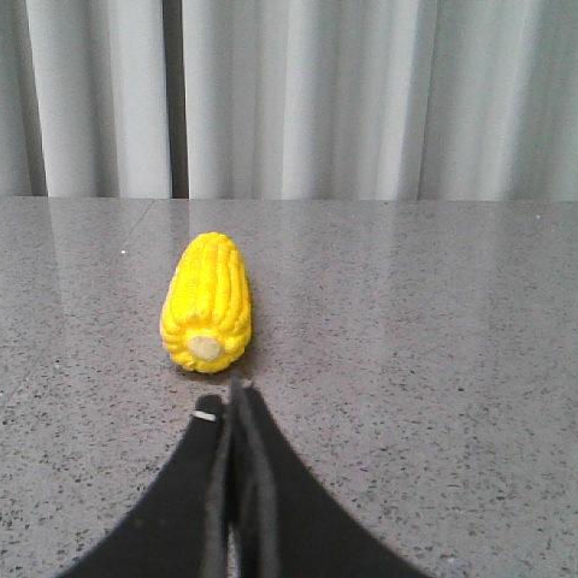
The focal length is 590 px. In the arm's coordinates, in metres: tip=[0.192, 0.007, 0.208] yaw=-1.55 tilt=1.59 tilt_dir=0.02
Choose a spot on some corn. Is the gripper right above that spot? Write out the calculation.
Corn: at (207, 300)
Going straight down, the gripper lands: below the picture
Gap right in the picture ~ -0.015 m
Gap up in the picture ~ 0.195 m
Picture right, in the arm's axes = (cos(yaw), sin(yaw)) = (cos(-1.55), sin(-1.55)) = (0.021, -1.000)
Picture up, in the arm's axes = (-sin(yaw), cos(yaw)) = (1.000, 0.021)
Move = gap right * picture right + gap up * picture up = -0.015 * (0.021, -1.000) + 0.195 * (1.000, 0.021) = (0.195, 0.019) m
Goal = tip + move = (0.192, 0.007) + (0.195, 0.019) = (0.387, 0.026) m
Distance to move = sqrt(0.195**2 + 0.019**2) = 0.196 m
Lined up (within 0.02 m)? 0.196 >= 0.02, so no
